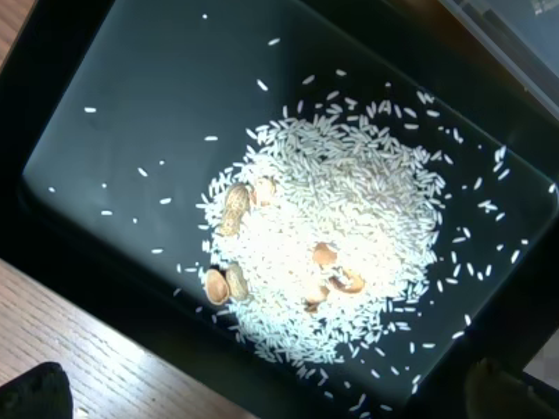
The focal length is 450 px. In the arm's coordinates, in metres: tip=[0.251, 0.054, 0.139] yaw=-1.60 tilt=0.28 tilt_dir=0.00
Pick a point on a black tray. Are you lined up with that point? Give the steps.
Black tray: pixel (171, 67)
Where the gripper would land: (266, 242)
Offset right in the picture ≈ -0.049 m
Offset up in the picture ≈ 0.090 m
Picture right, in the arm's axes = (cos(yaw), sin(yaw)) = (cos(-1.60), sin(-1.60)) = (-0.029, -1.000)
Picture up, in the arm's axes = (-sin(yaw), cos(yaw)) = (1.000, -0.029)
Move = offset right * picture right + offset up * picture up = -0.049 * (-0.029, -1.000) + 0.090 * (1.000, -0.029) = (0.091, 0.046) m
New position = tip + move = (0.251, 0.054) + (0.091, 0.046) = (0.342, 0.100) m
Length of the move = sqrt(0.091^2 + 0.046^2) = 0.102 m
Lined up (within 0.02 m)? 0.102 >= 0.02, so no
